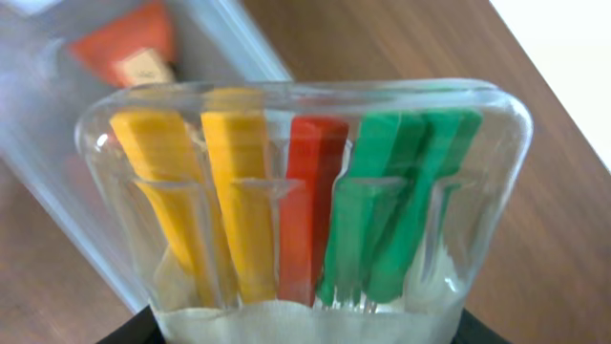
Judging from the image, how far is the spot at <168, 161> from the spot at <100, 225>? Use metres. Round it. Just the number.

0.31

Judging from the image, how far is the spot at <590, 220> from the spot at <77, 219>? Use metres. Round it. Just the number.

0.58

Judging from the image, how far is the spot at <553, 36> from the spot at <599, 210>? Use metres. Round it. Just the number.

0.22

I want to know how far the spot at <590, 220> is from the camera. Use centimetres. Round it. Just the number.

38

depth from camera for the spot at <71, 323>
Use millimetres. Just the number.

299

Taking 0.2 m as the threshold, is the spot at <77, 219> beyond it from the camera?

Yes

